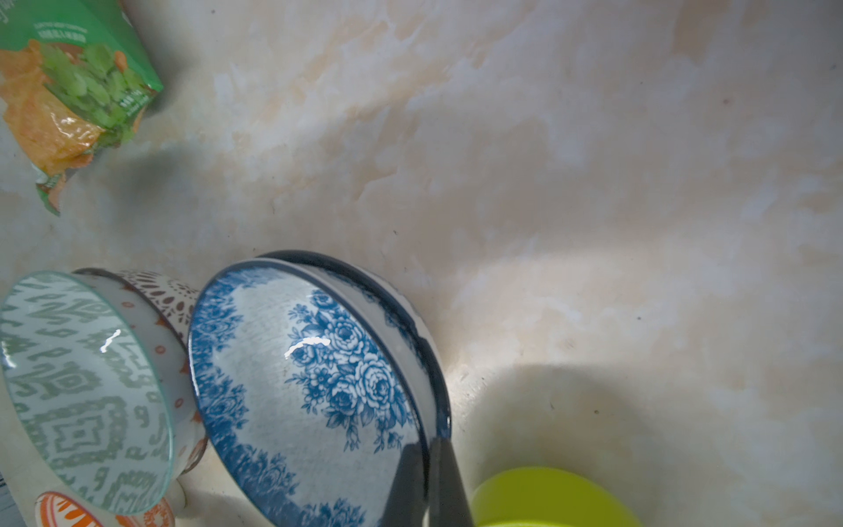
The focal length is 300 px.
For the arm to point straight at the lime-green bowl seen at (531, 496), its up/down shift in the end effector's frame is 5.3 centimeters down.
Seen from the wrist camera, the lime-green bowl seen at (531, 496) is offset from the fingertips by 5.0 centimeters to the right.
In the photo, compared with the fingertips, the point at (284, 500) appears lower.
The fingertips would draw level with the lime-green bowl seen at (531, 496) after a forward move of 1.5 centimeters.
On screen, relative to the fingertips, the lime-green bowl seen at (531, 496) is lower.
